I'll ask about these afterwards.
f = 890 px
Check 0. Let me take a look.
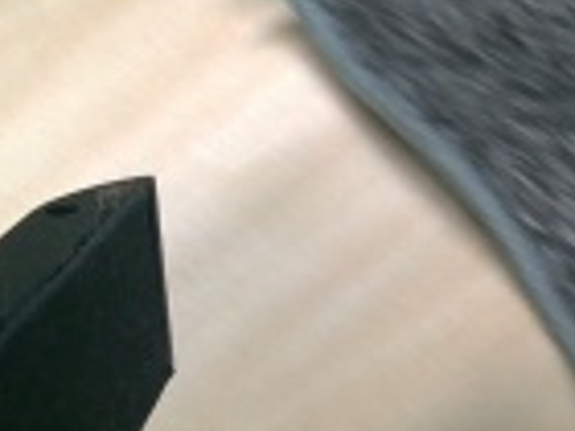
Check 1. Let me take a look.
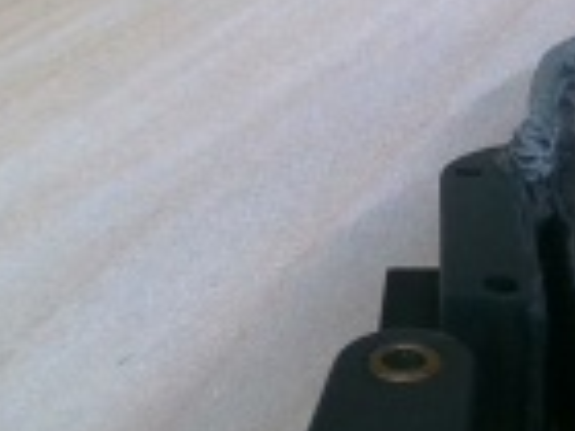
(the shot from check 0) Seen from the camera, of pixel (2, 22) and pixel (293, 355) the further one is pixel (2, 22).
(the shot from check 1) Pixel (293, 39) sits 14 cm from the camera.
